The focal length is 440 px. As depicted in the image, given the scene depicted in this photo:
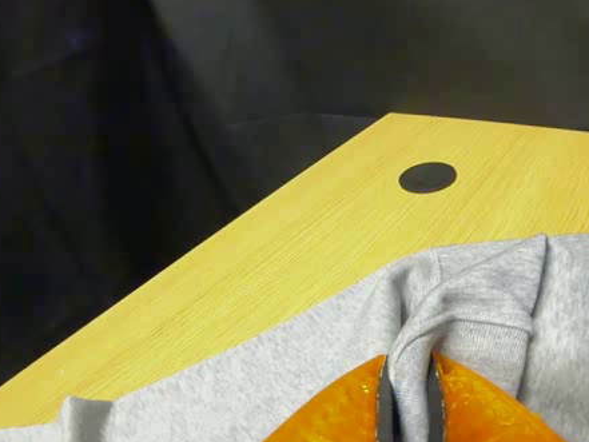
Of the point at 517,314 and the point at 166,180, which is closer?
the point at 517,314

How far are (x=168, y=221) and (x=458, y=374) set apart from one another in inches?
28.66

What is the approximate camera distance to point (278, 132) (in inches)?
25.46

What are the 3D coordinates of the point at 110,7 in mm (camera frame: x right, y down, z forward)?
(-316, -351, 548)

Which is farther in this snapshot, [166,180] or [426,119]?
[166,180]

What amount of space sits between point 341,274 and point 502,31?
31.2 cm

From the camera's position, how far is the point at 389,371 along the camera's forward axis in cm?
12.6

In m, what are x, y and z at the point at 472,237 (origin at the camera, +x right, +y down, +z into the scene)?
(0.133, 0.016, 0.305)

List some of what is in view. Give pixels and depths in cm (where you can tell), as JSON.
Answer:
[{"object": "sleeve", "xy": [466, 309]}, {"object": "yellow tabletop", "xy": [381, 225], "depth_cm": 35.5}]

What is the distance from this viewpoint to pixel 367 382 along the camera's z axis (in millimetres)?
123

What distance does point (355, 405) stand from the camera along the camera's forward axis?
0.112 meters

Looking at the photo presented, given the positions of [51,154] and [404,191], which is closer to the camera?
[404,191]

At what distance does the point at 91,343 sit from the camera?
1.120 ft

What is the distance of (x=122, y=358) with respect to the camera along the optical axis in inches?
12.25

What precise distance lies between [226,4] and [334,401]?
0.574 meters

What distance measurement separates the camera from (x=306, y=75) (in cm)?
55.8

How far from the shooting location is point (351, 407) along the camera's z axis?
11.1 centimetres

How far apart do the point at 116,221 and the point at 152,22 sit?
15.19 inches
